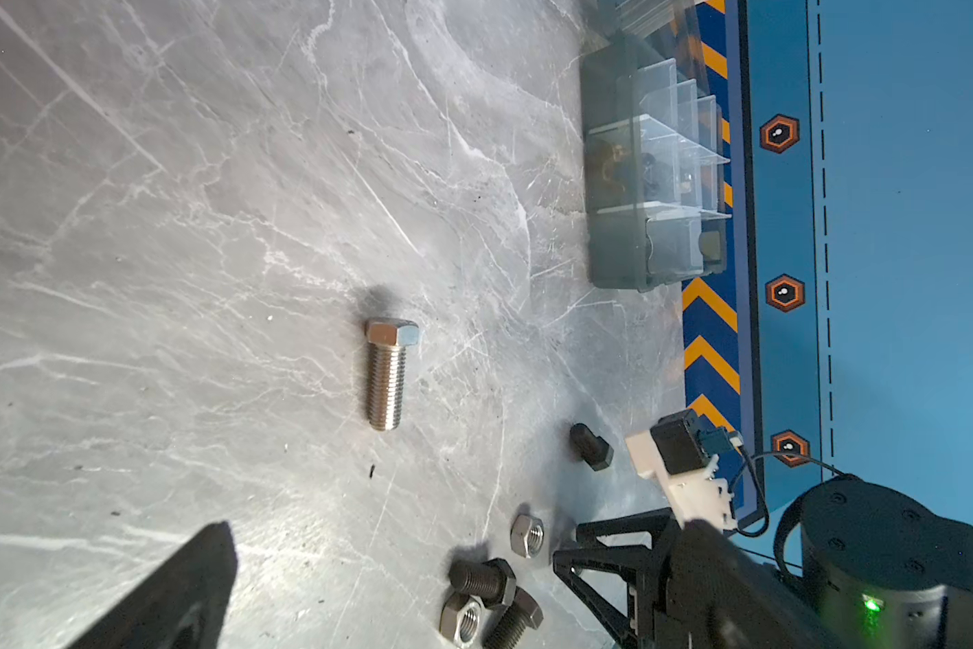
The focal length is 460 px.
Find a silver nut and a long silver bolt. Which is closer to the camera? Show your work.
Silver nut: pixel (463, 612), depth ≈ 26.7 cm
Long silver bolt: pixel (394, 334), depth ≈ 21.7 cm
Comparison: 21.7 < 26.7
Answer: long silver bolt
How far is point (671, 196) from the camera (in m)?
0.42
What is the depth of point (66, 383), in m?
0.14
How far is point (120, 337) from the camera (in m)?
0.15
